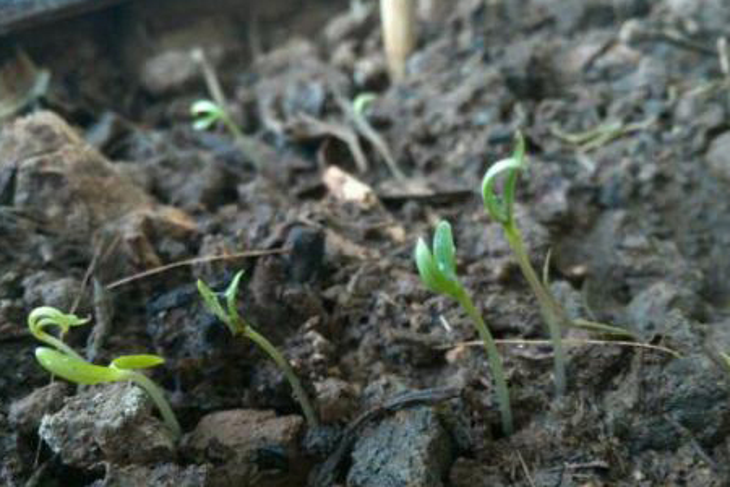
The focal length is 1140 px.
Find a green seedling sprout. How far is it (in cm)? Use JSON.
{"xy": [518, 247], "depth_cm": 15.6}
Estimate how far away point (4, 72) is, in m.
0.225
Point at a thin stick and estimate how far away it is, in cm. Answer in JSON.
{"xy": [566, 341], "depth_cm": 16.7}
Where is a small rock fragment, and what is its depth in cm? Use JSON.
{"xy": [107, 429], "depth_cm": 15.2}
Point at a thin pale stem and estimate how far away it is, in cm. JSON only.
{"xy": [544, 304], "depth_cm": 15.9}
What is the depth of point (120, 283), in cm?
17.7
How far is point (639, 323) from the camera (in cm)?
17.7
